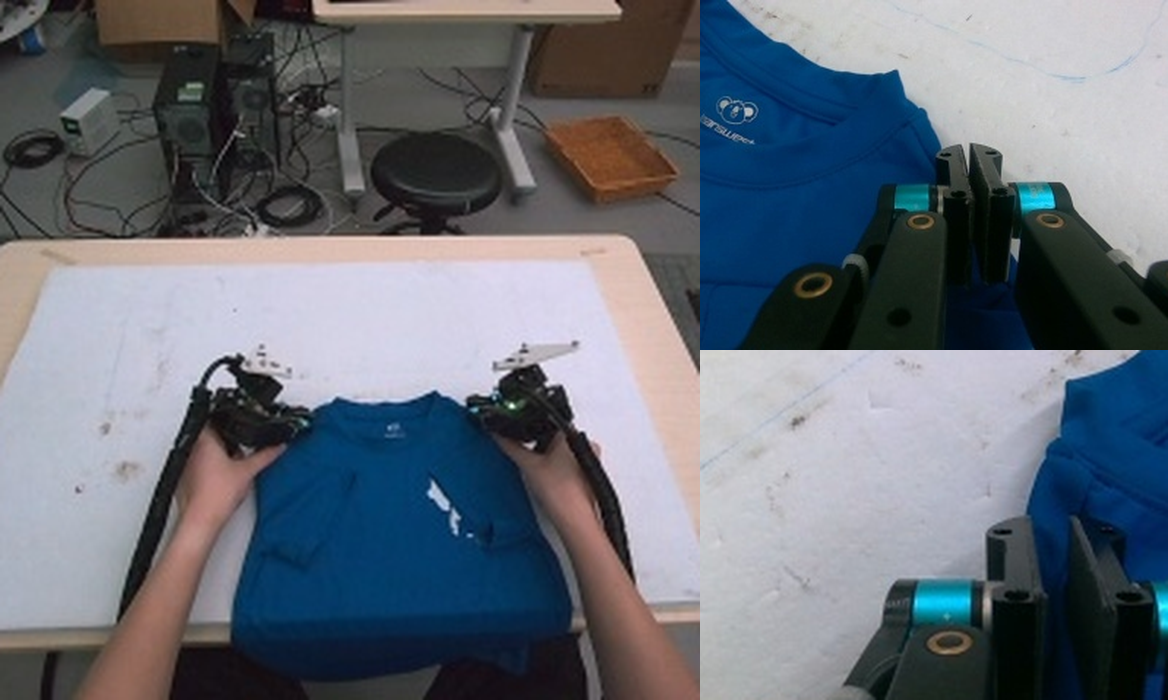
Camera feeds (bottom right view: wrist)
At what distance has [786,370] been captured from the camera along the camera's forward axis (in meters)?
0.14

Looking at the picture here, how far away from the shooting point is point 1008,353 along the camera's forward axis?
0.15 metres

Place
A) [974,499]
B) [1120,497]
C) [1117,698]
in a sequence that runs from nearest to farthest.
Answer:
[1117,698], [1120,497], [974,499]

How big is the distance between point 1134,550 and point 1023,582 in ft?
0.10

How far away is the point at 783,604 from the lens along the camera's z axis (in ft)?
0.37

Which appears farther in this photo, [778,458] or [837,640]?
[778,458]

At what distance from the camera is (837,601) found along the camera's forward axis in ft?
0.37

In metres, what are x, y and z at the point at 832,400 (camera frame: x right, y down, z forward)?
(-0.025, -0.031, 0.139)

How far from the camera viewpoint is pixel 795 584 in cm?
11.5

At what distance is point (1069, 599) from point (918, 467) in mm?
52

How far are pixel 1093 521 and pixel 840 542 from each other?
55mm

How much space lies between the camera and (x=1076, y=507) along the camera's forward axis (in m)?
0.10

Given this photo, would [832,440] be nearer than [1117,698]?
No

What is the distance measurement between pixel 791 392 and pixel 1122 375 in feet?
0.28

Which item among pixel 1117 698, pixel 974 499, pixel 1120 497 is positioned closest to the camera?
pixel 1117 698

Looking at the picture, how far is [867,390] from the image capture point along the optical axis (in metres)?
0.14

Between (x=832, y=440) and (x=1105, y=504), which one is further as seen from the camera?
(x=832, y=440)

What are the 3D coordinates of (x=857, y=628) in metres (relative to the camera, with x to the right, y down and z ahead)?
(-0.015, 0.021, 0.110)

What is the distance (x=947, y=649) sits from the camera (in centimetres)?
7.2

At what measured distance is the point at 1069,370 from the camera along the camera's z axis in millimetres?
144

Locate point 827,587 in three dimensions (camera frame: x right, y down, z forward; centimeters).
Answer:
(-2.2, 1.3, 11.5)

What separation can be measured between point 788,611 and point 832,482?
32mm

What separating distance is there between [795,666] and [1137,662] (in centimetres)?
6.6
